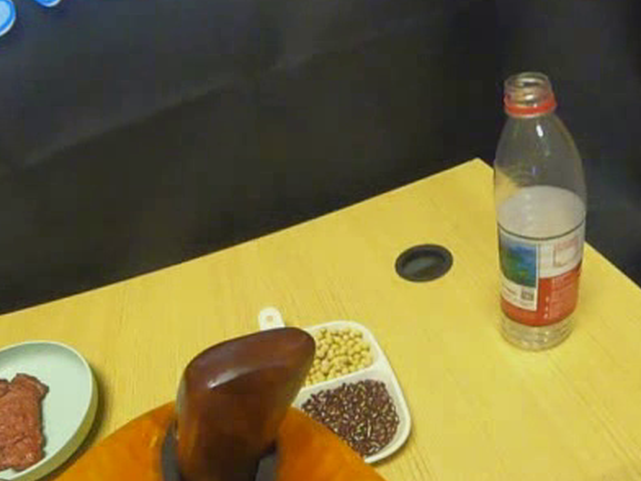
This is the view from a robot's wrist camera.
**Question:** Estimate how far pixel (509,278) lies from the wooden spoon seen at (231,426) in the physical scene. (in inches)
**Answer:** 11.2 in

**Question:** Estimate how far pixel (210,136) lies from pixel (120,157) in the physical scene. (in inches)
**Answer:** 4.4 in

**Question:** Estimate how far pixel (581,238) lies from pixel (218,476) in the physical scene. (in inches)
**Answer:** 11.5 in

